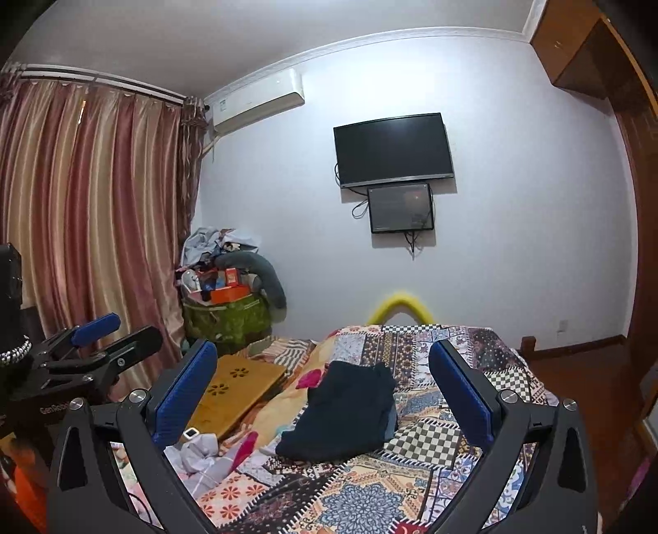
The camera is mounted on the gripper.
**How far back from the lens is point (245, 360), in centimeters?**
The depth is 100.2 cm.

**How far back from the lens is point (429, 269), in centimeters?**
The depth is 150.5 cm.

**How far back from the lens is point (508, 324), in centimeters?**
The depth is 136.2 cm.

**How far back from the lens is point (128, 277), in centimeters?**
The depth is 132.5 cm.

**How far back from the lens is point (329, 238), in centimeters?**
The depth is 171.5 cm.

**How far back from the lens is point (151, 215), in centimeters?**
The depth is 155.0 cm.

